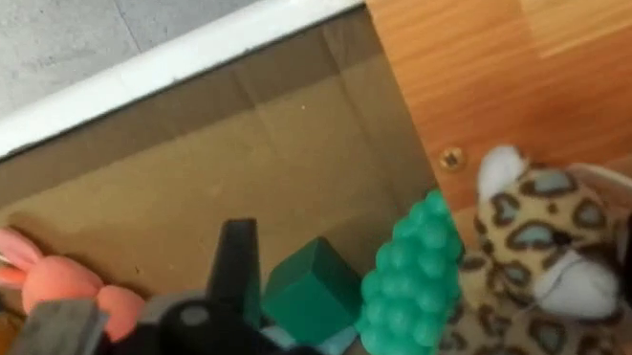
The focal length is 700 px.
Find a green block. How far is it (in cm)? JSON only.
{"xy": [312, 296], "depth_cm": 28.6}
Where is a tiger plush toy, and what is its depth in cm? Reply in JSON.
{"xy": [529, 345], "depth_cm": 16.1}
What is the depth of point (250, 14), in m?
0.204
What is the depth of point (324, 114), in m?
0.285
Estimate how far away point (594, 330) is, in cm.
16.1
